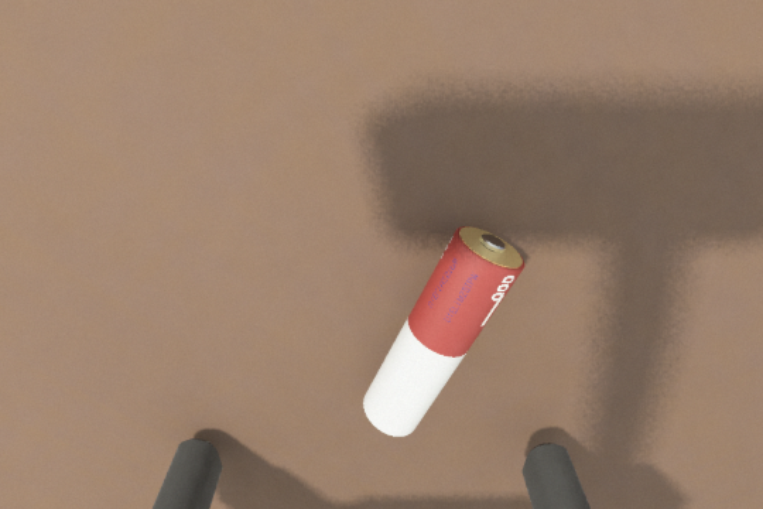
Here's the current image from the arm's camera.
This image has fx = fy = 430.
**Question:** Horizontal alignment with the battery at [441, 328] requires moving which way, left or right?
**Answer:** Relative to my fingers, the battery at [441, 328] is on my right.

